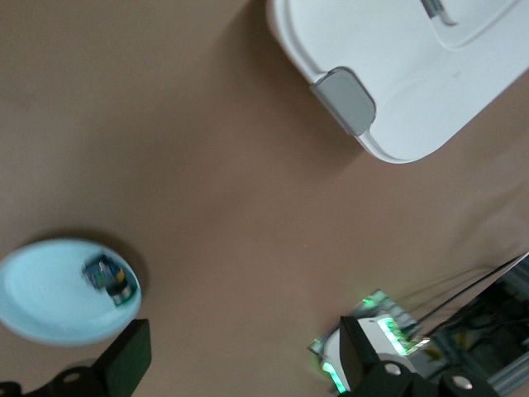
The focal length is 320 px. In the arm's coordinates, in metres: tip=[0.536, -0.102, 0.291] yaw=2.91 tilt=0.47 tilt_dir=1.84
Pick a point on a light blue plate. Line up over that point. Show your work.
Light blue plate: at (50, 305)
Going straight down, the gripper lands at: (203, 143)
Error right in the picture ≈ -0.249 m
Error up in the picture ≈ -0.222 m
Picture right, in the arm's axes = (cos(yaw), sin(yaw)) = (cos(2.91), sin(2.91)) = (-0.973, 0.230)
Picture up, in the arm's axes = (-sin(yaw), cos(yaw)) = (-0.230, -0.973)
Move = error right * picture right + error up * picture up = -0.249 * (-0.973, 0.230) + (-0.222) * (-0.230, -0.973) = (0.293, 0.159) m
Goal = tip + move = (0.536, -0.102) + (0.293, 0.159) = (0.829, 0.057) m
Length of the move = sqrt(0.293^2 + 0.159^2) = 0.333 m
Lined up already (within 0.02 m)? 0.333 >= 0.02, so no
